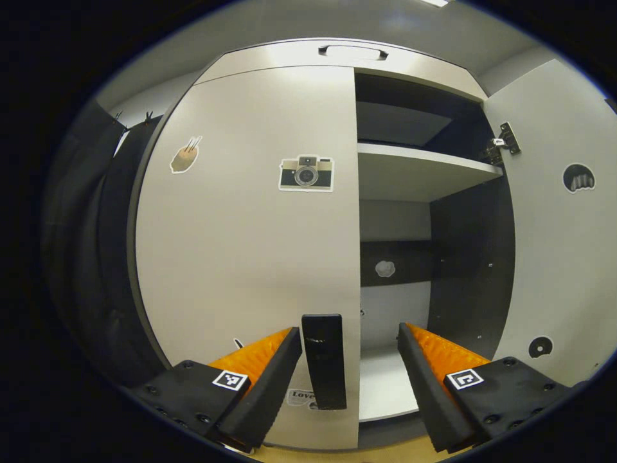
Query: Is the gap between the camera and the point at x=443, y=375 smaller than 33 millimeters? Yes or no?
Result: no
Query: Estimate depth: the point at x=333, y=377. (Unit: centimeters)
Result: roughly 13.3 centimeters
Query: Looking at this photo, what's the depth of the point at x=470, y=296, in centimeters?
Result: roughly 26.9 centimeters
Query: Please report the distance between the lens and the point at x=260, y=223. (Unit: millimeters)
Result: roughly 181 millimeters
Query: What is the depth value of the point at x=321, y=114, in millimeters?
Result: roughly 187 millimeters
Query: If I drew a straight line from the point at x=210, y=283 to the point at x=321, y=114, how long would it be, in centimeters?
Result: roughly 22.4 centimeters
